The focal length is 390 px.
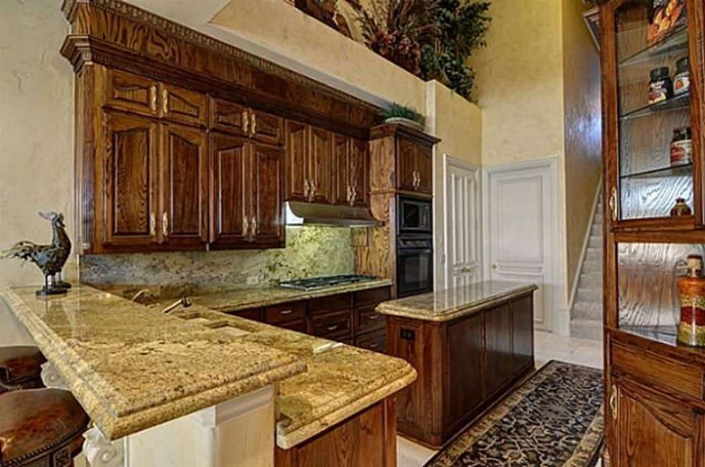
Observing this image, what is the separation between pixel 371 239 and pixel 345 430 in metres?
3.55

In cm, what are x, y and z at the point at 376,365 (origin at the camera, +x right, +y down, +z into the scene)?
(8, 41, 123)

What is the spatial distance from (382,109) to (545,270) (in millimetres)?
3212

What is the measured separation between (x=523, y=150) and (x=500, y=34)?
6.23ft

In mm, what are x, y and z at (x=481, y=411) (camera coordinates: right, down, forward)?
(973, 1337, 2957)

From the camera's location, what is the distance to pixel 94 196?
2406 millimetres

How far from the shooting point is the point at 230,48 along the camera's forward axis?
306 centimetres

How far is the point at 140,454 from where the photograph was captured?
1092 mm

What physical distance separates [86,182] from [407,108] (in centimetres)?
338

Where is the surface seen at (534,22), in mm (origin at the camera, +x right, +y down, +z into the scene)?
(2628, -3050, 5668)

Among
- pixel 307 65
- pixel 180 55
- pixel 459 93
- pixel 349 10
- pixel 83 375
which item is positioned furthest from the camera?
pixel 459 93

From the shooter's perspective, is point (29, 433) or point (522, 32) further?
point (522, 32)

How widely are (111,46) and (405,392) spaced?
9.73 ft

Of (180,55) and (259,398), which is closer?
(259,398)

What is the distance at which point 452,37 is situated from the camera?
5930 mm

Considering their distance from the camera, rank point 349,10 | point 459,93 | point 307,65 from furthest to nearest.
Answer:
1. point 459,93
2. point 349,10
3. point 307,65

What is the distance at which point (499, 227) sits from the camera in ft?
19.7

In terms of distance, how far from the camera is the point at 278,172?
11.5ft

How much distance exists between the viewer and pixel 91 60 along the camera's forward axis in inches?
94.8

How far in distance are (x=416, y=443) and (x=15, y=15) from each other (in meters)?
3.77

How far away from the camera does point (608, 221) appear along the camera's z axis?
193cm

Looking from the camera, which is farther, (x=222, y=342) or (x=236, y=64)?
(x=236, y=64)

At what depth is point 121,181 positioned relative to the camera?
2512 millimetres
